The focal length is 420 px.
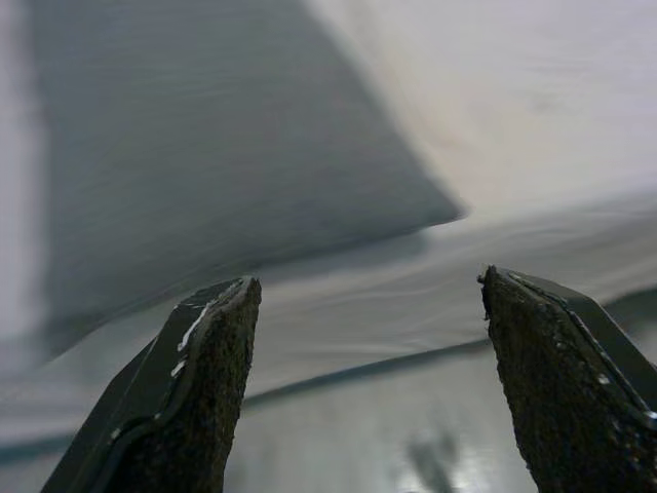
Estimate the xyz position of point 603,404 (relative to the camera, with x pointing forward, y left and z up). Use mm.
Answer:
(61, -40, -23)

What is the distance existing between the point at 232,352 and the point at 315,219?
0.204m

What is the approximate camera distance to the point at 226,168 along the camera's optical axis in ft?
0.847

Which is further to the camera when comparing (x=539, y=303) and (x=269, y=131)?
(x=269, y=131)

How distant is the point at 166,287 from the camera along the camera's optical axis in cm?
27.2

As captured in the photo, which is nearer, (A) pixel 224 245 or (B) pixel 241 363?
(B) pixel 241 363

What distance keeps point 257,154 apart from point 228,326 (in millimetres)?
197

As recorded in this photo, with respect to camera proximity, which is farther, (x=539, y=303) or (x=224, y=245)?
(x=224, y=245)

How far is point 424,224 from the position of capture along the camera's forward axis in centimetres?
32.2

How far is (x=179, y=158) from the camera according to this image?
0.253m

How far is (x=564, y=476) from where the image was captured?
7.0 centimetres

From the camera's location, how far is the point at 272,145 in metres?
0.263

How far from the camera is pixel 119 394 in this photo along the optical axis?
2.47 inches

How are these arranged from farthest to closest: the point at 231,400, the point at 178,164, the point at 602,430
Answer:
the point at 178,164 → the point at 231,400 → the point at 602,430

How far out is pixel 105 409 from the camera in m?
0.062

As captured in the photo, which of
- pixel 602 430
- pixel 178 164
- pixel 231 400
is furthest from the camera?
pixel 178 164

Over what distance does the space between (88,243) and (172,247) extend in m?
0.053

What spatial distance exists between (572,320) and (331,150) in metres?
0.229

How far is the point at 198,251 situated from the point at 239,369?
0.611 ft

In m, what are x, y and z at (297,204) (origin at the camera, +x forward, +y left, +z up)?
(0.278, 0.024, 0.029)

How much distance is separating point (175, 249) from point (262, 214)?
0.060 m

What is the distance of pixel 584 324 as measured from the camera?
70 millimetres

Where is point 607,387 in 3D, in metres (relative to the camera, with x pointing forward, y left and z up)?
(0.061, -0.040, -0.020)
